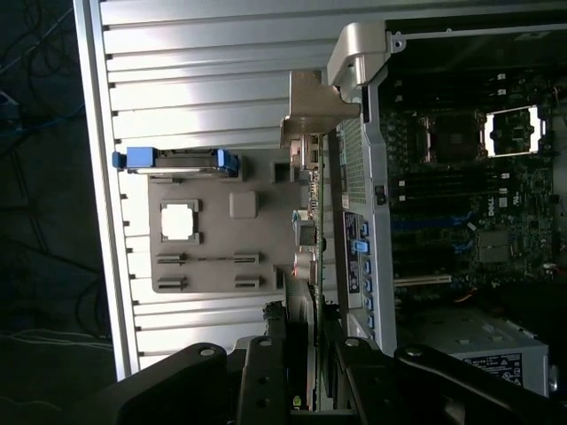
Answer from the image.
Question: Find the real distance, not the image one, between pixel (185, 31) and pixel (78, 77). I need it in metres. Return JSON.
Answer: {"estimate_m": 1.052}

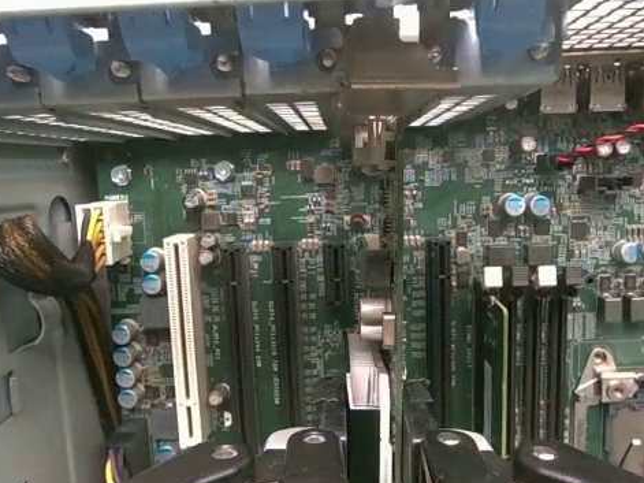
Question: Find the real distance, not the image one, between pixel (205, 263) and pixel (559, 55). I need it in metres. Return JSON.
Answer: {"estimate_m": 0.148}

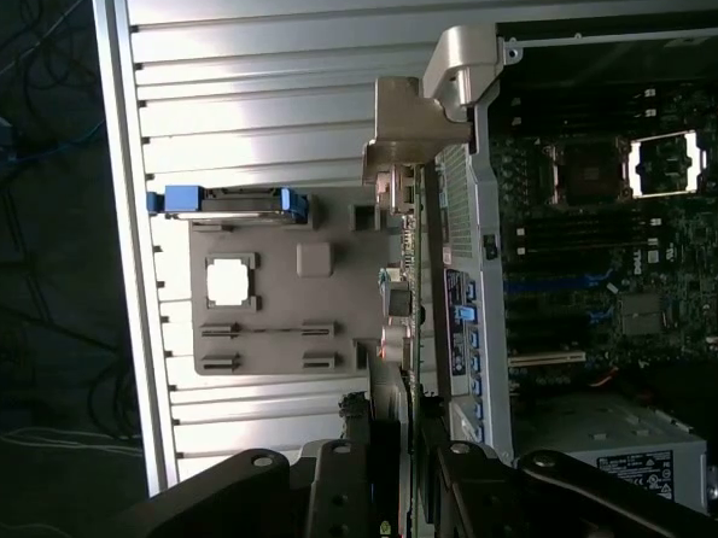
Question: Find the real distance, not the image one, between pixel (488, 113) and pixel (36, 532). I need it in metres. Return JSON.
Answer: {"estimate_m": 1.734}

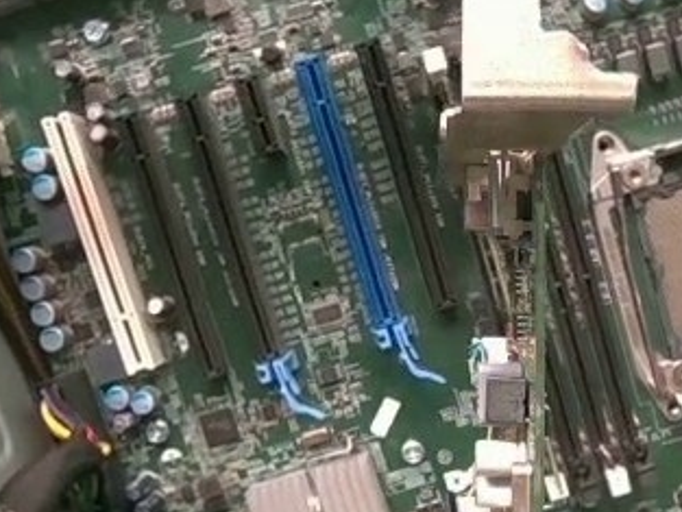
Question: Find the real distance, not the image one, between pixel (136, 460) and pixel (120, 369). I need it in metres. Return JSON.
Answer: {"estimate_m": 0.033}

